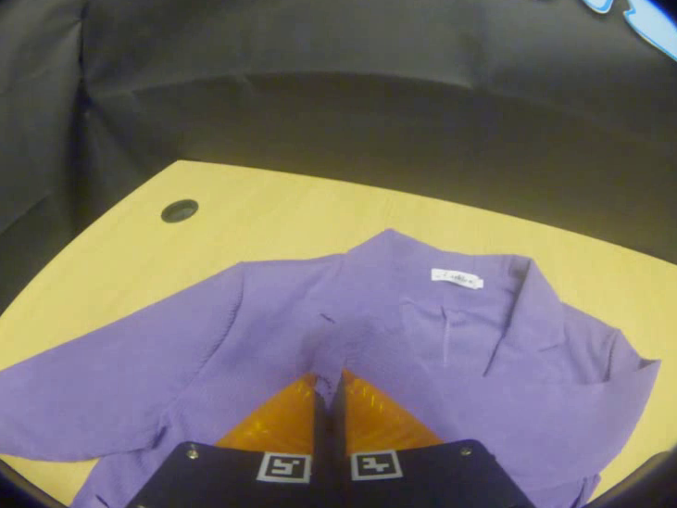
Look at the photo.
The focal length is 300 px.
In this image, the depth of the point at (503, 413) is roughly 0.16 m.
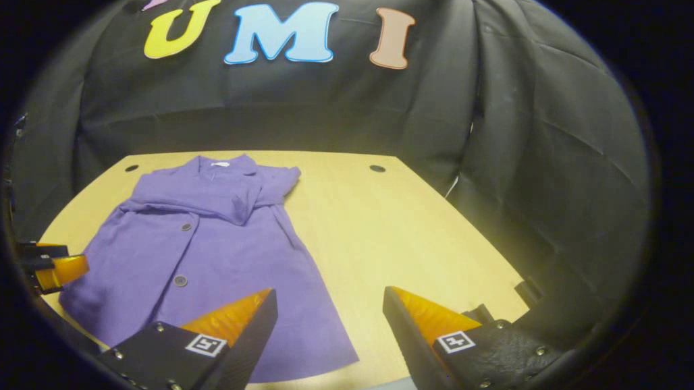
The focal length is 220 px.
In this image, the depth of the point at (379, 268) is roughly 0.31 m.
